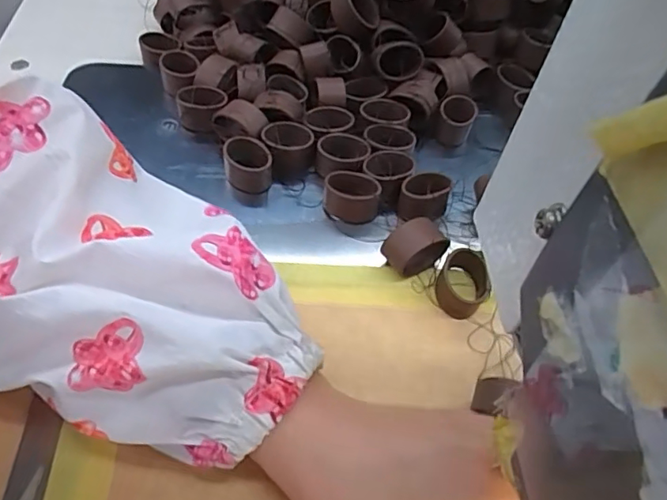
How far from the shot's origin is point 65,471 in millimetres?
216

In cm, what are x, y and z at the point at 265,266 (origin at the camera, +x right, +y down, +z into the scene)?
(-2.6, 0.6, 20.9)

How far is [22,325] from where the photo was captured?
18.4 centimetres

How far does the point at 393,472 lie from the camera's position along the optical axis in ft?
0.586

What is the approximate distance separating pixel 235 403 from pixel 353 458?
4.4 cm

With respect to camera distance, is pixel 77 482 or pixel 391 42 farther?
pixel 391 42

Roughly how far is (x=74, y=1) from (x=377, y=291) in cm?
42.8

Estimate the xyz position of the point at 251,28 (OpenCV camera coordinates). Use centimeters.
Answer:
(-5.8, -15.7, 39.0)

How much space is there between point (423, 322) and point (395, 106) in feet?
0.494

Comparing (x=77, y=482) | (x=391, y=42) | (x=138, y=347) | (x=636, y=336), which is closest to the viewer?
(x=636, y=336)

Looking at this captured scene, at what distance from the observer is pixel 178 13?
15.47 inches

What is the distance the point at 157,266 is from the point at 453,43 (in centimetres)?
28.6

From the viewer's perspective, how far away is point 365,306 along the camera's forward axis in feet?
0.914

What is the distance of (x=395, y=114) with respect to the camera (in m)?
0.350

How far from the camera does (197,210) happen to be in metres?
0.245

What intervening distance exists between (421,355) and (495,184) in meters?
0.130

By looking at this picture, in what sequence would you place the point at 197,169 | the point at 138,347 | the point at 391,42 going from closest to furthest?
the point at 138,347
the point at 197,169
the point at 391,42

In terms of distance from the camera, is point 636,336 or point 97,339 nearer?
point 636,336

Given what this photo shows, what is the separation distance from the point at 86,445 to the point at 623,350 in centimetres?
21.2

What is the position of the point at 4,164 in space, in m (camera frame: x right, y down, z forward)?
(-0.124, -0.032, 0.205)

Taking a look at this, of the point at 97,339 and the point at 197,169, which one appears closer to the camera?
the point at 97,339

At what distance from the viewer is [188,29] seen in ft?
1.292

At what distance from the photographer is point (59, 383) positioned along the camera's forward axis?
0.599 feet
